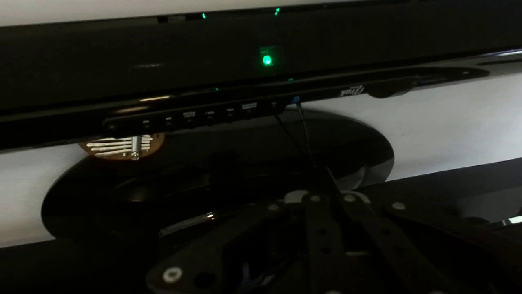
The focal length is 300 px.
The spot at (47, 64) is 4.8 cm above the work surface.
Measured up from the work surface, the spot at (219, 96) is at 7.8 cm.
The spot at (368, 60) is 7.3 cm above the work surface.
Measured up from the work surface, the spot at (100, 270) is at 6.9 cm.
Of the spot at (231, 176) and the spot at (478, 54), the spot at (478, 54) is higher.
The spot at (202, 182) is 0.0 cm above the work surface.
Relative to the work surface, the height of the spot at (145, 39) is 4.0 cm.
